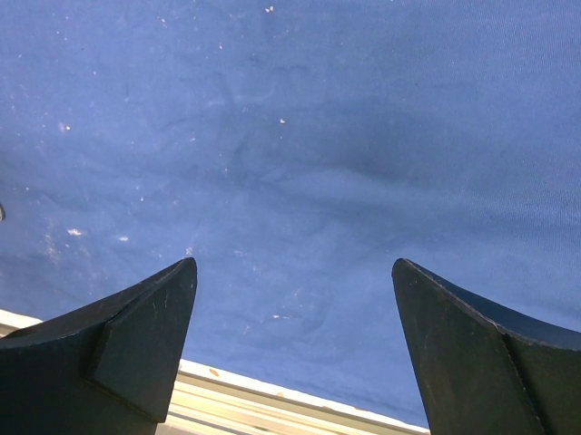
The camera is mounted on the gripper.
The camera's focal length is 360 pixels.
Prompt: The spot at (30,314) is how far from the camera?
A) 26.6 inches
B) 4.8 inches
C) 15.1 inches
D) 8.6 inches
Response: C) 15.1 inches

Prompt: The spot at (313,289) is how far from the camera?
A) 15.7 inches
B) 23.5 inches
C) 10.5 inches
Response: C) 10.5 inches

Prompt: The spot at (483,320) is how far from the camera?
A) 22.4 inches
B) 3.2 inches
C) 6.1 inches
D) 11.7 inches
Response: B) 3.2 inches

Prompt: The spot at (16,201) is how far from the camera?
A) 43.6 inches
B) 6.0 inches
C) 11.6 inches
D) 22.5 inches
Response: C) 11.6 inches

